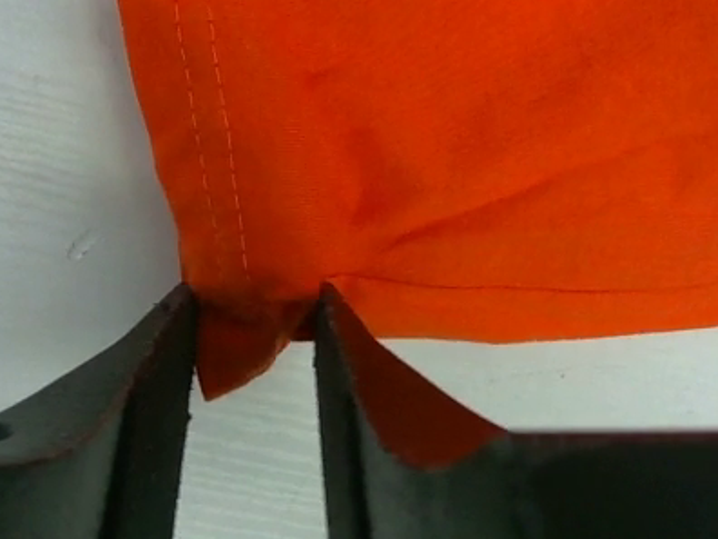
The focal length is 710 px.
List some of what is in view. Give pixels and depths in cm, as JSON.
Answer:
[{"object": "shirt", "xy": [457, 49], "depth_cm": 14.5}]

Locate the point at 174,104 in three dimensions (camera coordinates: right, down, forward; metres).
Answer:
(-0.036, -0.032, 0.134)

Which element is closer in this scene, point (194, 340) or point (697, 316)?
point (194, 340)

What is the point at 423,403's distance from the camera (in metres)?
0.094

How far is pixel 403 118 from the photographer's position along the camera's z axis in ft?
0.482

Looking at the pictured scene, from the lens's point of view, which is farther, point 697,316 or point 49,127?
point 697,316

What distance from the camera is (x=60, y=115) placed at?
13.2 cm

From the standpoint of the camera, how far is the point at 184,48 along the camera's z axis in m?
0.130

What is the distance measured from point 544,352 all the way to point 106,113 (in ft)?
0.398

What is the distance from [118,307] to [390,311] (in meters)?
0.061

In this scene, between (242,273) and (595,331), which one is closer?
(242,273)

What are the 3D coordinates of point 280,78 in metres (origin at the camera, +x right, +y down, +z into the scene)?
(-0.016, -0.038, 0.138)

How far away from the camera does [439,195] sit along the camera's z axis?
155mm

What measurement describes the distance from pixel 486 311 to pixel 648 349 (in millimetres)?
52

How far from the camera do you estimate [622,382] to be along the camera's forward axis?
197 millimetres

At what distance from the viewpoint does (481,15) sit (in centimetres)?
14.3

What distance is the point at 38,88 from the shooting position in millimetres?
129

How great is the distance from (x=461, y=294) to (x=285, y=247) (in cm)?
4.5
